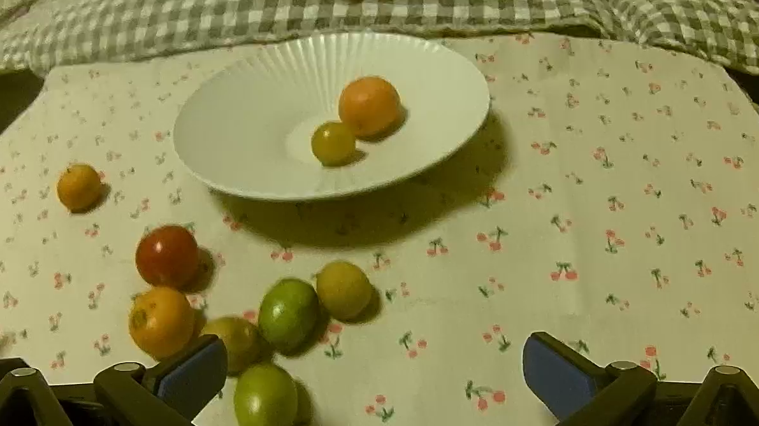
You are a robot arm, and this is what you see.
What's the camera depth reading for the orange tomato @ <369, 101> (mm)? A rough figure will do. Digits only. -> 305
would the small green lime @ <288, 311> be more than 40 millimeters across -> no
How distant is the small green lime @ <288, 311> from the orange tomato @ <369, 101> (mm)? A rough figure will do. Digits only. -> 158
How wide is the orange tomato @ <369, 101> from the gripper's point of view (mm)? A rough figure will do. Digits only. -> 41
Which one is farther, camera-wise: the tan round fruit @ <79, 188> or the small green lime @ <288, 311>? -> tan round fruit
Depth of the white ribbed plate from the viewer (mm)? A rough figure will do. Digits only. -> 319
